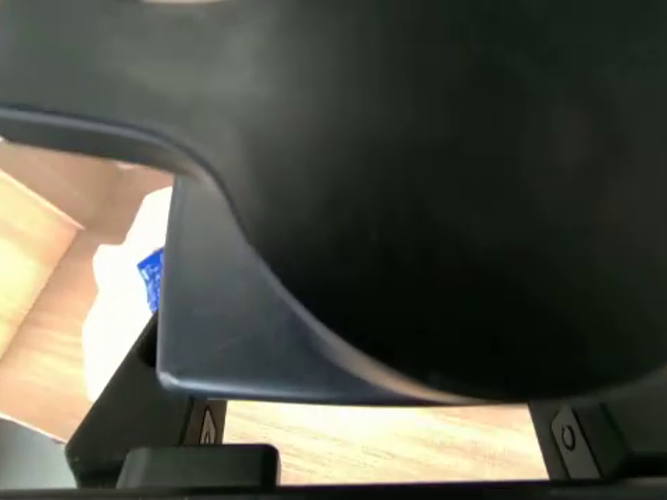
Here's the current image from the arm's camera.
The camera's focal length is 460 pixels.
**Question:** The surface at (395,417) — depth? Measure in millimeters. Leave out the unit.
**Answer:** 450

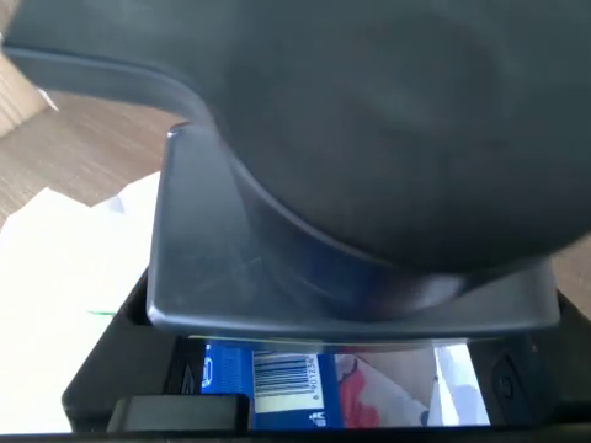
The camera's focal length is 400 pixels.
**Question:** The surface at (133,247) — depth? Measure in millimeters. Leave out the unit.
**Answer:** 216

